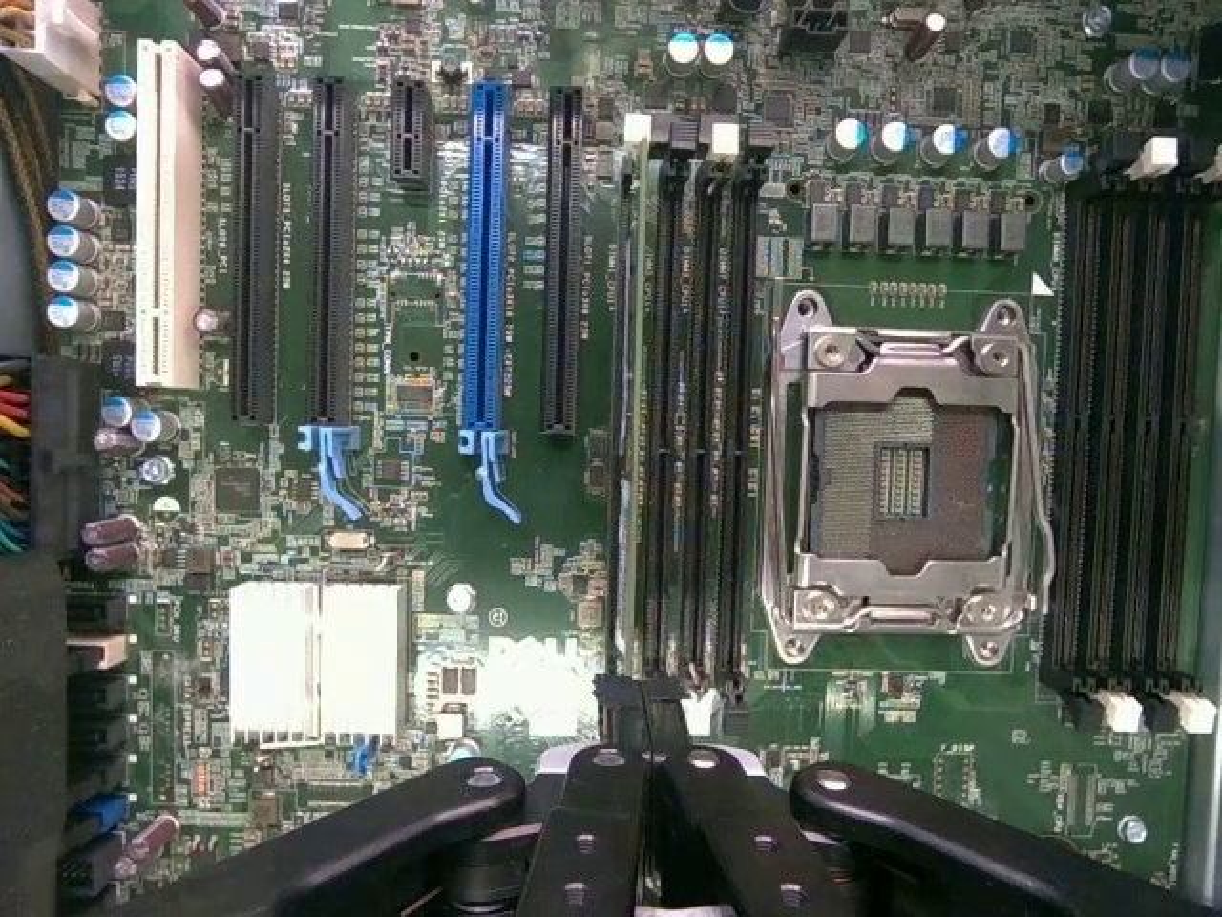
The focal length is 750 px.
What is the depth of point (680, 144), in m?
0.185
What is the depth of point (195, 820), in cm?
20.8
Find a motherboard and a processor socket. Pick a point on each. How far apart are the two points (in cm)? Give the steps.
Motherboard: pixel (745, 352), depth ~ 20.5 cm
Processor socket: pixel (905, 511), depth ~ 20.8 cm
Difference across the image ~ 6.3 cm
Depth difference = 20.8 - 20.5 = 0.3 cm
Total distance = sqrt(difference across the image**2 + depth difference**2) = sqrt(6.3**2 + 0.3**2) = 6.3 cm
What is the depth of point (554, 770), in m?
0.108
